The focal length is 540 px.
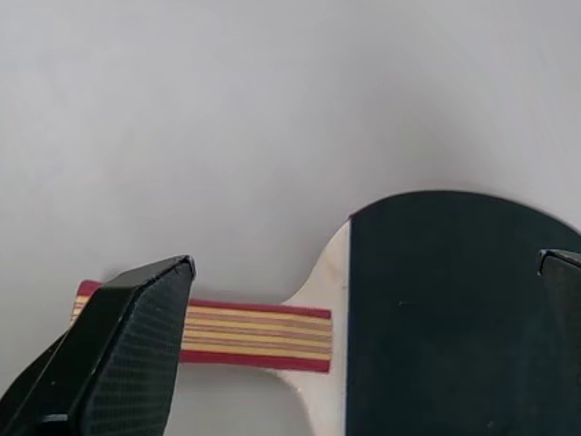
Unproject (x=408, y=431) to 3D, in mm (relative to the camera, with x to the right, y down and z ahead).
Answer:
(43, 79, 194)

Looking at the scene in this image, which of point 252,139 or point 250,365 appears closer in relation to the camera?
point 250,365

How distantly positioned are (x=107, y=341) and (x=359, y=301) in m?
0.14

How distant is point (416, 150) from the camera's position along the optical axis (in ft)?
0.83

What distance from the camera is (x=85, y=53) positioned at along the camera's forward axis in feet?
0.78

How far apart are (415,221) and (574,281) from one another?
0.13 m

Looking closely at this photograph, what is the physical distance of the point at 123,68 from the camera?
0.779 ft

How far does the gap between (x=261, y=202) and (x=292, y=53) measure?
78 mm

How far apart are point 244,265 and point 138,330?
0.14 metres

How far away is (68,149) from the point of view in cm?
22.1

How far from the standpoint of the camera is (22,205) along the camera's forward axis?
209mm

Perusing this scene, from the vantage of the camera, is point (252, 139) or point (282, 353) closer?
point (282, 353)

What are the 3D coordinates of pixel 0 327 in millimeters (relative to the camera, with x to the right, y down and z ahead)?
(-102, 39, 190)

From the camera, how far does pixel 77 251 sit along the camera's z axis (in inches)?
8.06

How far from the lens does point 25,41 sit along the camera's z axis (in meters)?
0.23

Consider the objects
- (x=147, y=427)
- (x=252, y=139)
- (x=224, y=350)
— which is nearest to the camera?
(x=147, y=427)

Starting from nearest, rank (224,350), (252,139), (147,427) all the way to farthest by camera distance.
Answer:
(147,427)
(224,350)
(252,139)

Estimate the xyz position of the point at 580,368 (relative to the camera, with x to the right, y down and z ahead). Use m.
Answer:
(0.051, 0.026, 0.091)

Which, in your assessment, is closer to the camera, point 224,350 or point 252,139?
point 224,350

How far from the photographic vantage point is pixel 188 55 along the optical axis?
246mm

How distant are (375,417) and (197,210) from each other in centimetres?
10.6

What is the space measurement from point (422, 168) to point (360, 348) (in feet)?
0.31

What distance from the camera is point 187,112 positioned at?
0.771 ft
